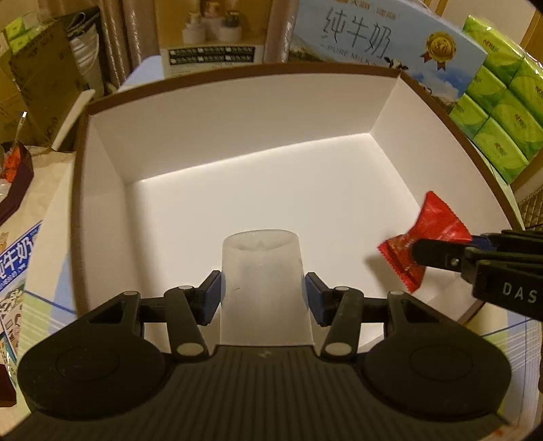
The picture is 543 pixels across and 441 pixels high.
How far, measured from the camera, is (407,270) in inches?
6.59

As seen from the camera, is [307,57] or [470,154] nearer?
[470,154]

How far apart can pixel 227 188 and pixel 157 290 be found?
0.126 meters

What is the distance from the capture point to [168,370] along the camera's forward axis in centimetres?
5.1

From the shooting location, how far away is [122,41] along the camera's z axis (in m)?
0.906

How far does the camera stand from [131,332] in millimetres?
62

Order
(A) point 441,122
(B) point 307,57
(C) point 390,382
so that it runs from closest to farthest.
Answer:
(C) point 390,382 → (A) point 441,122 → (B) point 307,57

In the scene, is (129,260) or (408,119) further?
(408,119)

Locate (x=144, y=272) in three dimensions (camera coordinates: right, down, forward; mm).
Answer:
(-111, 52, 210)

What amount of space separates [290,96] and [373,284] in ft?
0.671

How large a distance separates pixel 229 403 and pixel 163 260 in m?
0.197

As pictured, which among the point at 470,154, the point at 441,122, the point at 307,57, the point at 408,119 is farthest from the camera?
the point at 307,57

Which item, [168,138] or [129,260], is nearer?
[129,260]

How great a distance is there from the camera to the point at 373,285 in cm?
22.8

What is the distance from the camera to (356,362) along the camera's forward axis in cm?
5.6

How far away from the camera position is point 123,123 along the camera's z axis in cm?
18.2

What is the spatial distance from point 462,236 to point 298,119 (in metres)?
0.203

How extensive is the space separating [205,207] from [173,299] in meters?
0.169

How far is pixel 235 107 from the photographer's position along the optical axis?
8.67 inches

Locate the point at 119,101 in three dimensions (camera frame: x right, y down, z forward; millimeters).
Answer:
(-117, -92, 164)

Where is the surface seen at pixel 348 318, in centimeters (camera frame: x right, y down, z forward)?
(2.7, 3.4, 7.5)

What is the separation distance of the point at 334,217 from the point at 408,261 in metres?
0.107

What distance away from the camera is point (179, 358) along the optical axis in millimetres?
56
